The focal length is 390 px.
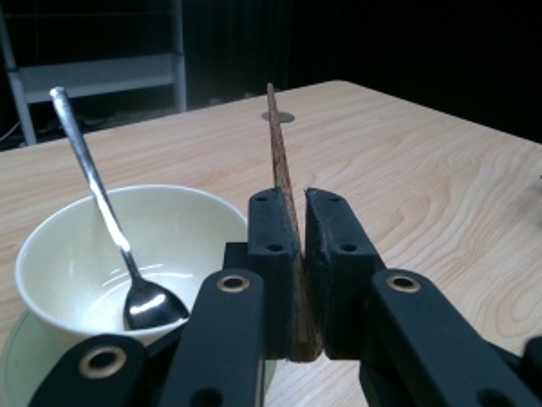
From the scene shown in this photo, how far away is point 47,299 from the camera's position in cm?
20.1

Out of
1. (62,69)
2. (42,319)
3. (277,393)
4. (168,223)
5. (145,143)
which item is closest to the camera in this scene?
(42,319)

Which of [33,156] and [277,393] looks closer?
[277,393]

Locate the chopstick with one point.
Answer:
[280, 165]

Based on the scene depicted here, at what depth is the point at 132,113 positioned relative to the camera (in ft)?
6.624

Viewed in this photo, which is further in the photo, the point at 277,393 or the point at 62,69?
the point at 62,69

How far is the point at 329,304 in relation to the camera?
0.272 feet

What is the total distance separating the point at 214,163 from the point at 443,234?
24.3cm

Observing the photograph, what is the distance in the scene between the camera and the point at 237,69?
7.200 ft

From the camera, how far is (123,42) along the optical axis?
5.730 feet

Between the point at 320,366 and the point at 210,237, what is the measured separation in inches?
4.05

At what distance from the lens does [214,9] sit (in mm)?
1972

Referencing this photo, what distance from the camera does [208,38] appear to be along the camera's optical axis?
79.99 inches

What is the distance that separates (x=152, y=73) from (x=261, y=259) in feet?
6.381

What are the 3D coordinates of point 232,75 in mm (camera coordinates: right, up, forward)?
(-221, 722, 2196)

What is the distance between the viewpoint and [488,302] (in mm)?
291

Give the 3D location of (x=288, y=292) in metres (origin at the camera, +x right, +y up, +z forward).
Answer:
(0.003, -0.018, 0.081)

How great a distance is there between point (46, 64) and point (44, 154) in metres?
1.462
